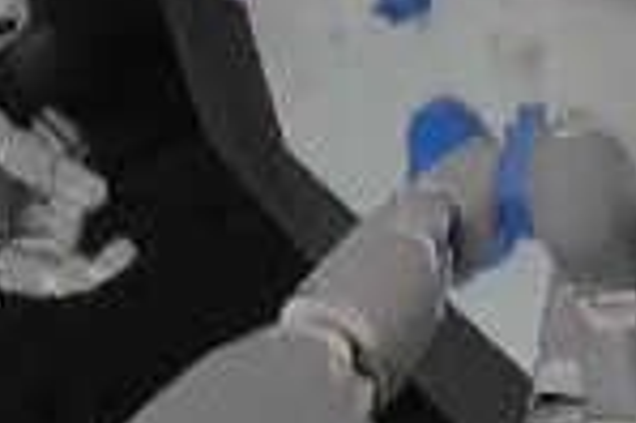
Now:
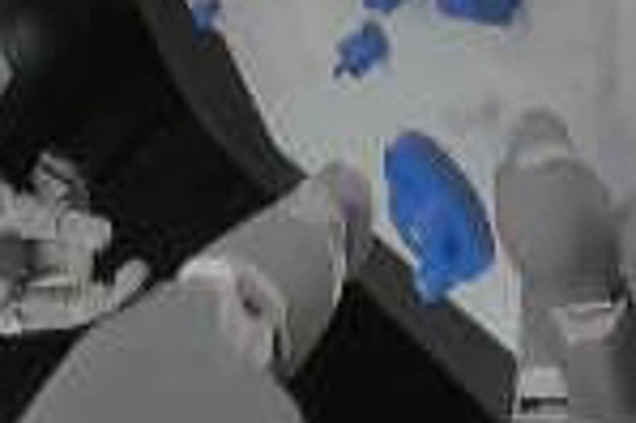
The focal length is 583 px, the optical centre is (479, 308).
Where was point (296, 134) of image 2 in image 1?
[309, 115]
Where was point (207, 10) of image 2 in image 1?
out of view
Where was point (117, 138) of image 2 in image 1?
[126, 146]
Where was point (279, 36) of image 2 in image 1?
out of view
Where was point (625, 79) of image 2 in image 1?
out of view
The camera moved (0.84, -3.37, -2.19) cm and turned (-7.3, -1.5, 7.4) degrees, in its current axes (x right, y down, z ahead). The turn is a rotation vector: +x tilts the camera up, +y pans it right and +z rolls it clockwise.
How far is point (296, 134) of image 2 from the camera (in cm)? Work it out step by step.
Same point in image 1: (309, 115)
Lens distortion: too large to triangulate
Depth ≈ 38.6 cm
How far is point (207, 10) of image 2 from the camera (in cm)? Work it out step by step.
Same point in image 1: out of view, so can't triangulate
Depth ≈ 28.6 cm
